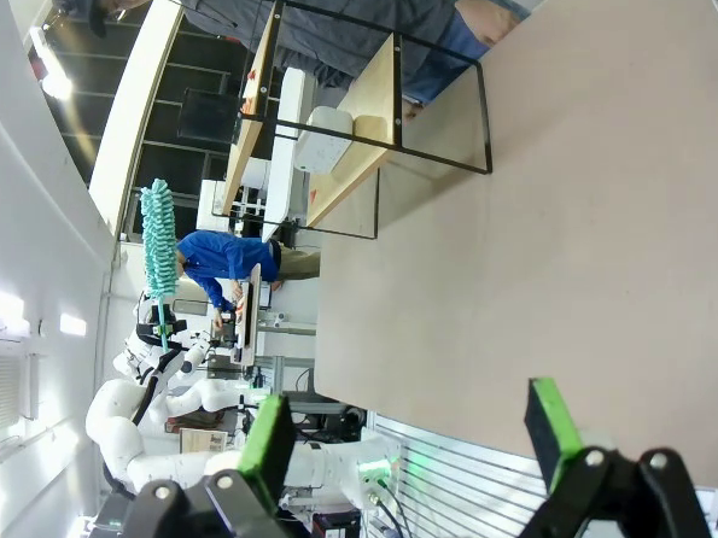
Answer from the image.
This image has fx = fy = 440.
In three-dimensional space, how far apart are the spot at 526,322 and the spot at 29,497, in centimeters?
374.9cm

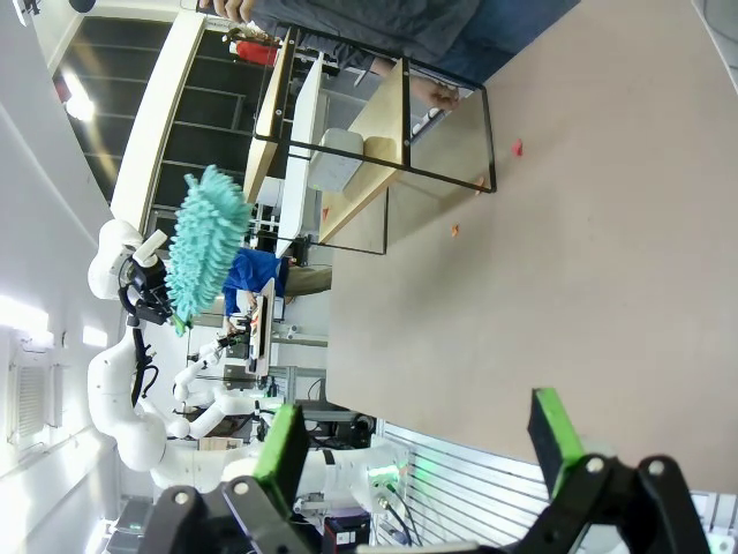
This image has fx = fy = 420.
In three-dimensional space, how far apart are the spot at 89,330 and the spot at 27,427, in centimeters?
156.3cm

